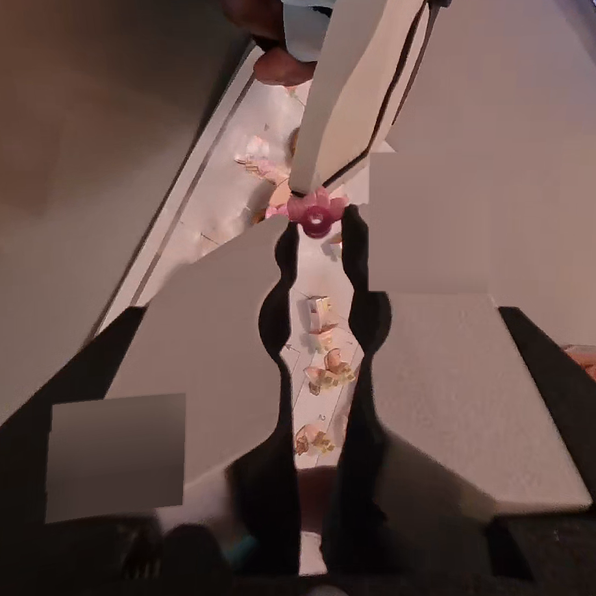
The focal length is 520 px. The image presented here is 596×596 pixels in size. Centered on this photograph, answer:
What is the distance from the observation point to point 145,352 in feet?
0.285

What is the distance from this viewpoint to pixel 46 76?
182 millimetres

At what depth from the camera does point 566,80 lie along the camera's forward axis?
0.387 m

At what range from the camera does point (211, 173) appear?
21.9 centimetres

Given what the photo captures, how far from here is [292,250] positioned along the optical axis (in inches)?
4.56

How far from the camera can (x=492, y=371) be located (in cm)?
8.1

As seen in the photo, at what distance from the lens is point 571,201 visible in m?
0.397
